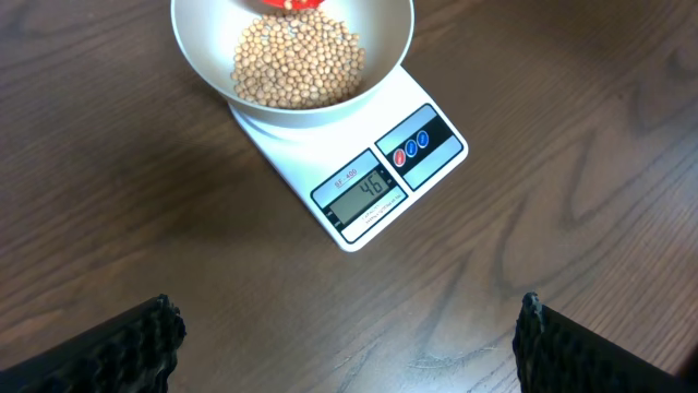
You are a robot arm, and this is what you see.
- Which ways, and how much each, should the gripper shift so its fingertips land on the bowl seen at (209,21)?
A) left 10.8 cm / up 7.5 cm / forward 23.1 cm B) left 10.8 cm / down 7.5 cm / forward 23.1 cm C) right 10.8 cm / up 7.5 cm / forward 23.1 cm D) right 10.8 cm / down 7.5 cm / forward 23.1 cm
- A
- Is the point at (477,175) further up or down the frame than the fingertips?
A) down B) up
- B
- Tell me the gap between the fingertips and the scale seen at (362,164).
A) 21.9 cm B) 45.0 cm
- A
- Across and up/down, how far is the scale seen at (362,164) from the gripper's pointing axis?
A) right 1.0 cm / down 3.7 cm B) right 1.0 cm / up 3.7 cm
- A
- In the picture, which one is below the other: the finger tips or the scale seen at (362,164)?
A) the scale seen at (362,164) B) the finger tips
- B
